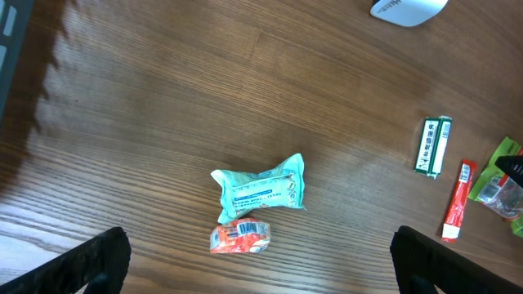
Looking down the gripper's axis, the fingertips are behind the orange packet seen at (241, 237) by 176 mm.
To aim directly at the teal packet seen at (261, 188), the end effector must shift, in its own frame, down.
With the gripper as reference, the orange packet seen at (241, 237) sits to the left.
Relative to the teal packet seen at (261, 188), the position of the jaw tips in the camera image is lower.
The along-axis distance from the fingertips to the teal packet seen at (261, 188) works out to 205 mm.
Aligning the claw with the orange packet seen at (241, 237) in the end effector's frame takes 26 mm to the left and 173 mm down.
